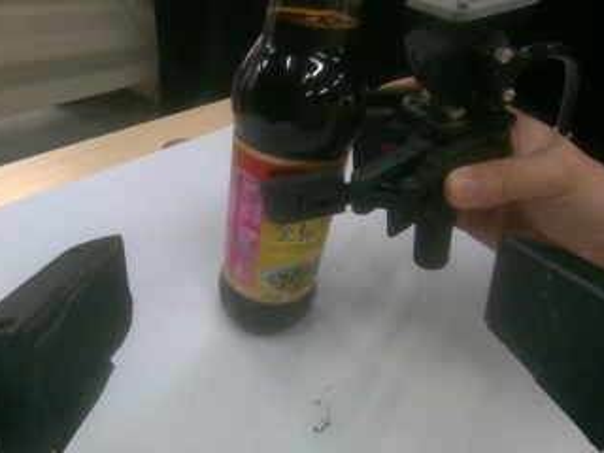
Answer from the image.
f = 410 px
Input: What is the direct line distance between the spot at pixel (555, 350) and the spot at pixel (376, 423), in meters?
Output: about 0.180 meters
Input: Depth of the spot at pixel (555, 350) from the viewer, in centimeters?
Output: about 8.0 centimeters
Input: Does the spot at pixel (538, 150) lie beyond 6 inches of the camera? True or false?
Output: true
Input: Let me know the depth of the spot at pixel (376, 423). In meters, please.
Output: about 0.236 meters
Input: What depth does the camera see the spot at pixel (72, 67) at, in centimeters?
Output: about 142.4 centimeters
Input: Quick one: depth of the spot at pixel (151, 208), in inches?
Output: about 14.0 inches
